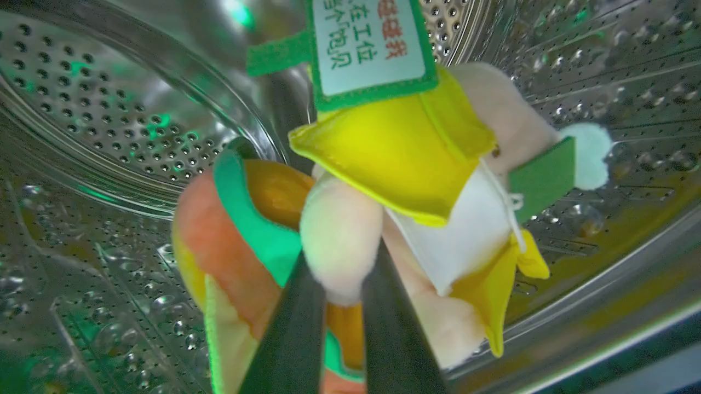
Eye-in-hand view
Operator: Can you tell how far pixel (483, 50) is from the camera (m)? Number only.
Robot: 0.305
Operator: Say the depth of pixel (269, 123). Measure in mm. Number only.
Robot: 323
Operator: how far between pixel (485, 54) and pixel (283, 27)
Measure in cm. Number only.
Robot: 22.8
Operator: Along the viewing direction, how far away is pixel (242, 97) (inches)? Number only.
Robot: 11.9
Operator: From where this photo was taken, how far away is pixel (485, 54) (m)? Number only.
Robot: 0.307
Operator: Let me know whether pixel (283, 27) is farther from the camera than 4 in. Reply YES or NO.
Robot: YES
